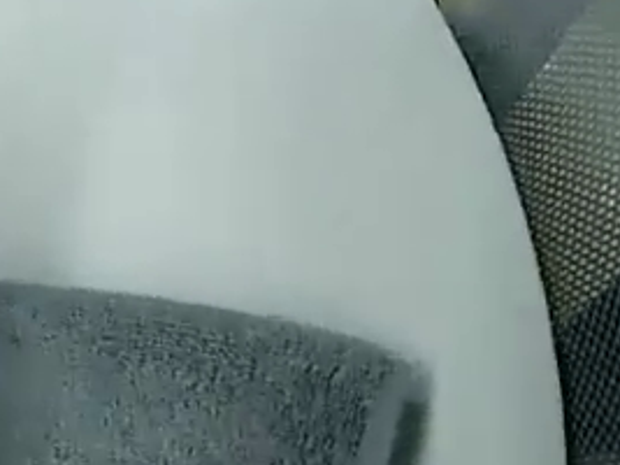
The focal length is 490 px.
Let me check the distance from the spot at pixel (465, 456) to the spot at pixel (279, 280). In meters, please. Around 0.071 m.
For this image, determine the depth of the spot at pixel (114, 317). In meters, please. Around 0.137 m.
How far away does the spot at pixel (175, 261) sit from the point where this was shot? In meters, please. Around 0.149 m.
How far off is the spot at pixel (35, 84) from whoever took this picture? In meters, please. Around 0.212 m.
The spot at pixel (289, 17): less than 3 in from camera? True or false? False.
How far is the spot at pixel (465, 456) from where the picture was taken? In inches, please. Around 4.4 in.
